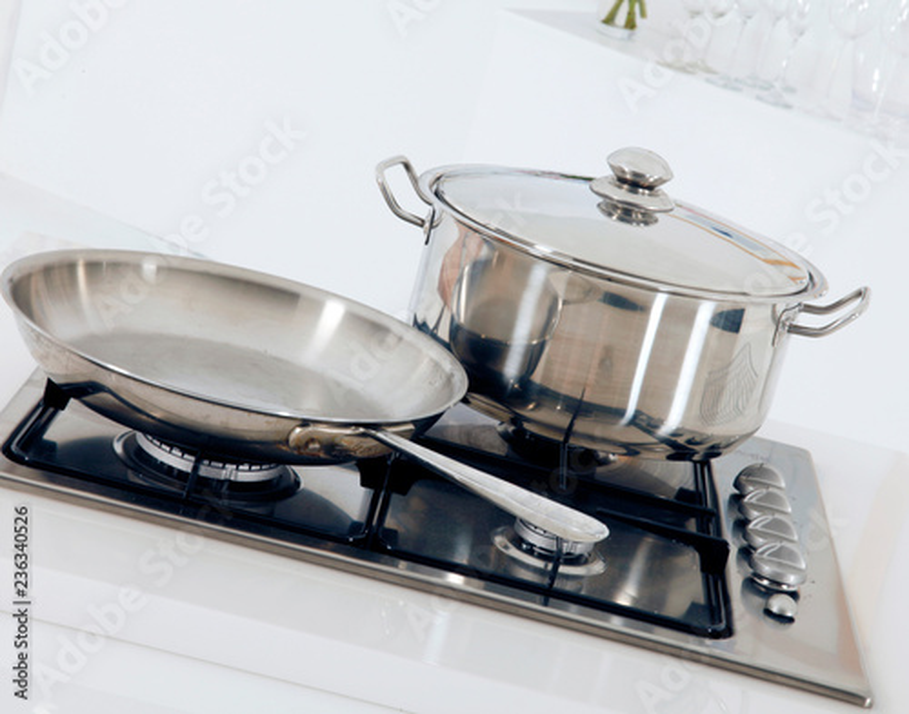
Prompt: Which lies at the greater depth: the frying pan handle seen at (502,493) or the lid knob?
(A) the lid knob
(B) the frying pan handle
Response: A

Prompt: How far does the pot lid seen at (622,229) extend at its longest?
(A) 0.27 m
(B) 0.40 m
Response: A

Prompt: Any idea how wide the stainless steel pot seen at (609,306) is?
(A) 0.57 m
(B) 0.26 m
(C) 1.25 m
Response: B

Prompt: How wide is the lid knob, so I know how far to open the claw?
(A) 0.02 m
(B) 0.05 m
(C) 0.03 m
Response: B

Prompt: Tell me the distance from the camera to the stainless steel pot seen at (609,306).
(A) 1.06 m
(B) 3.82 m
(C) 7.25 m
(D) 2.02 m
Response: A

